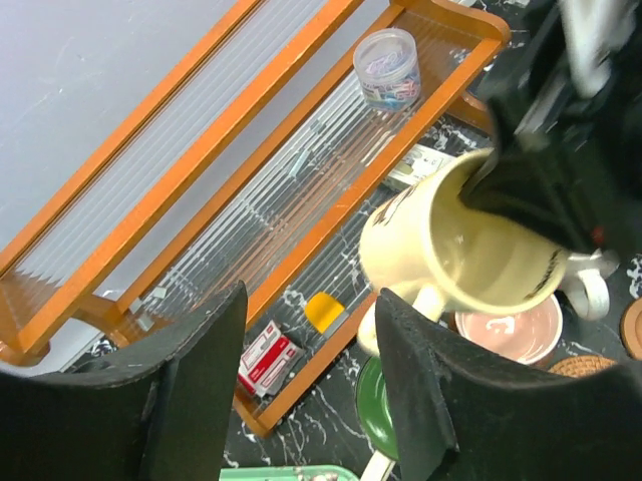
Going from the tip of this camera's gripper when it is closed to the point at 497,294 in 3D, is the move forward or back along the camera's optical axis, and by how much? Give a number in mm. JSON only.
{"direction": "forward", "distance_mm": 60}

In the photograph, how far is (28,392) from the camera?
1.65 inches

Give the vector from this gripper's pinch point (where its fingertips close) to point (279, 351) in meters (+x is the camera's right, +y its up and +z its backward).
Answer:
(-0.040, -0.112, -0.326)

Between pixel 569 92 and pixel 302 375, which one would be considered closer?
pixel 569 92

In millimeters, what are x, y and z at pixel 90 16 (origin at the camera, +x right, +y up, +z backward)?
(-216, 220, -377)

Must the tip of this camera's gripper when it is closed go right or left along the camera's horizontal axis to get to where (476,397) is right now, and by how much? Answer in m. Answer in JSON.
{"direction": "right", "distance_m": 0.025}

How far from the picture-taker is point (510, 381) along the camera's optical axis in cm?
6.2

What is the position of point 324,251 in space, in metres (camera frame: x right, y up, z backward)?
(0.015, -0.011, -0.546)

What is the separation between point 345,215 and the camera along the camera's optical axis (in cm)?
37.5

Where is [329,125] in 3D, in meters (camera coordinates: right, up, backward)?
(0.017, 0.127, -0.426)

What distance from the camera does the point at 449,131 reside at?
21.45 inches

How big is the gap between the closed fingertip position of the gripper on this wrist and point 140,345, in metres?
0.072

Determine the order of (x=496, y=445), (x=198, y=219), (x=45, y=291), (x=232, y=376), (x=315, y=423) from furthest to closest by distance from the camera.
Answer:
(x=315, y=423)
(x=198, y=219)
(x=45, y=291)
(x=232, y=376)
(x=496, y=445)

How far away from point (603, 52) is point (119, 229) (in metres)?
0.282

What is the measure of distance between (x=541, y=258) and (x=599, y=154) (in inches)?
3.92

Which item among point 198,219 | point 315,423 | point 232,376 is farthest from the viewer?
point 315,423

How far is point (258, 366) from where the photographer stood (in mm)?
478

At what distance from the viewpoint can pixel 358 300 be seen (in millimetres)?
504

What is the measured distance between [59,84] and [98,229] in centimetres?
20.8

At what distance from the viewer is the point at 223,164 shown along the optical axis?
1.485 ft

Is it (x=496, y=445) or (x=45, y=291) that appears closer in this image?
(x=496, y=445)

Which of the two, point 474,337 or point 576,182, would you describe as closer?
point 576,182

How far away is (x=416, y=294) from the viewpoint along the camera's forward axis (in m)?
0.200

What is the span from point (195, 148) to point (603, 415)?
28.3 centimetres

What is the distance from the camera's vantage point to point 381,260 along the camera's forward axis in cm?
22.5

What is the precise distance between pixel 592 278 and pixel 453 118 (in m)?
0.295

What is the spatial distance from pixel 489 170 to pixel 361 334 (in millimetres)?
111
